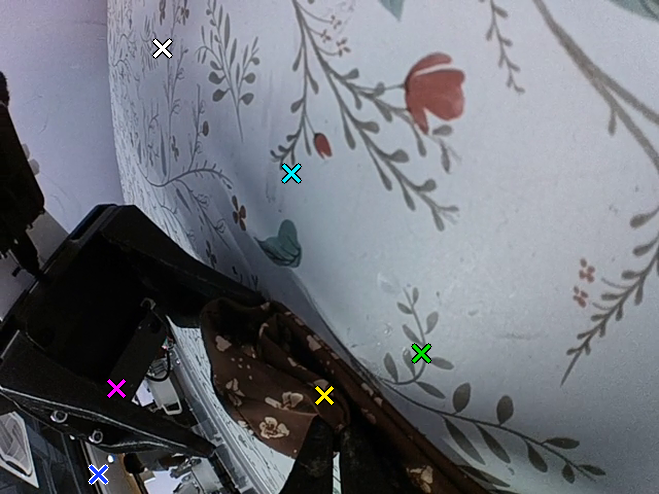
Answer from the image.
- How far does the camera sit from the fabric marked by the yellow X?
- approx. 0.086 m
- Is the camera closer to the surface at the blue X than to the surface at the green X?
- no
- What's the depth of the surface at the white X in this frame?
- approx. 0.154 m
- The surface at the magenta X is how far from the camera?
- approx. 0.131 m
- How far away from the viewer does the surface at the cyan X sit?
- approx. 0.086 m
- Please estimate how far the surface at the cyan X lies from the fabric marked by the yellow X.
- approx. 0.058 m
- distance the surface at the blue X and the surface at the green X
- approx. 5.855 m
